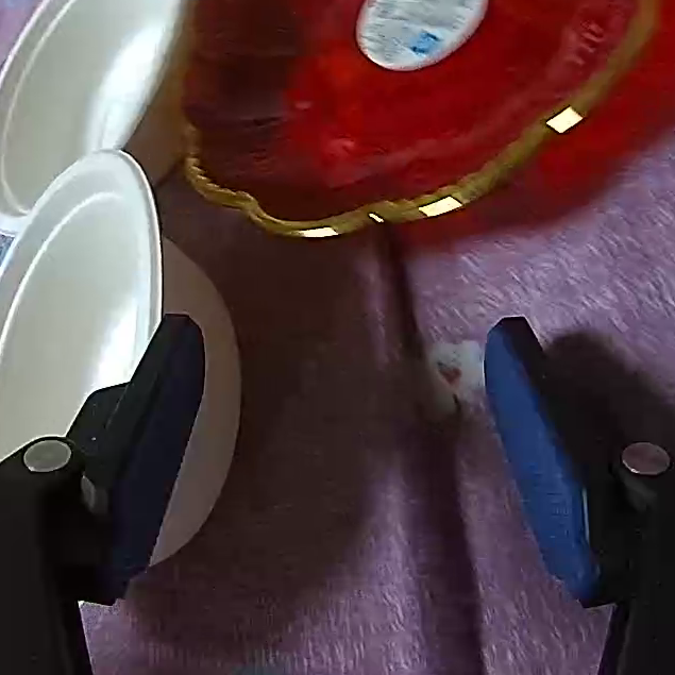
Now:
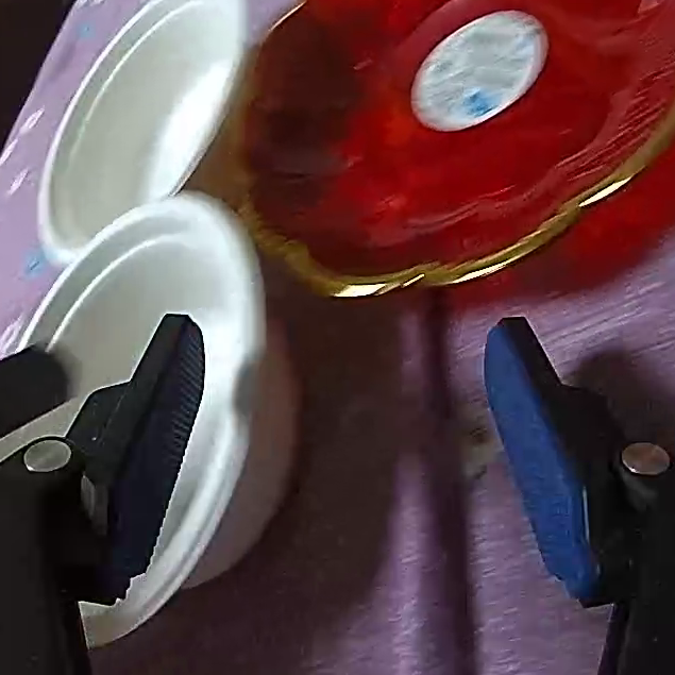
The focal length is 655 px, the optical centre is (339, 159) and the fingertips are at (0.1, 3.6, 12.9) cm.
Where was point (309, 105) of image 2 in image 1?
[252, 54]
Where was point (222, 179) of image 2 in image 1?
[167, 133]
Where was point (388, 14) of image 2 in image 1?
out of view
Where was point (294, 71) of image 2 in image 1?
[235, 22]
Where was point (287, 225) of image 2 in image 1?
[234, 175]
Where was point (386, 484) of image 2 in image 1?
[358, 431]
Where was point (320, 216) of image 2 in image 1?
[268, 162]
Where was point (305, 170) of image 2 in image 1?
[251, 118]
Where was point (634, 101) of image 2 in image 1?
[584, 35]
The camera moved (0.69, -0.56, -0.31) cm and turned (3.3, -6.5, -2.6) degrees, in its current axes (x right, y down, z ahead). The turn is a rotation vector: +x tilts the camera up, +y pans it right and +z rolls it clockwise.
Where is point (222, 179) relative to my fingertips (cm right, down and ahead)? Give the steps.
Same point in image 1: (167, 133)
Lens distortion: too large to triangulate
Depth ≈ 21.0 cm
Right of the camera = (x - centre x) * depth / focal length = (222 - 339) * 21.0 / 655 = -3.8 cm
Down from the camera = (y - centre y) * depth / focal length = (179 - 159) * 21.0 / 655 = 0.6 cm
From the fingertips = (right, down, depth) - fingertips = (-3.8, 0.6, 21.0) - (0.1, 3.6, 12.9) = (-3.9, -3.0, 8.1) cm
Between the fingers? no
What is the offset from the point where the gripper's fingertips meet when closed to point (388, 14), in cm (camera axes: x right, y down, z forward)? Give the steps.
Same point in image 1: out of view, so can't triangulate
Depth ≈ 23.9 cm
Right of the camera = (x - centre x) * depth / focal length = (388 - 339) * 23.9 / 655 = 1.8 cm
Down from the camera = (y - centre y) * depth / focal length = (14 - 159) * 23.9 / 655 = -5.3 cm
From the fingertips = (right, down, depth) - fingertips = (1.8, -5.3, 23.9) - (0.1, 3.6, 12.9) = (1.7, -8.9, 11.0) cm
Between the fingers? no
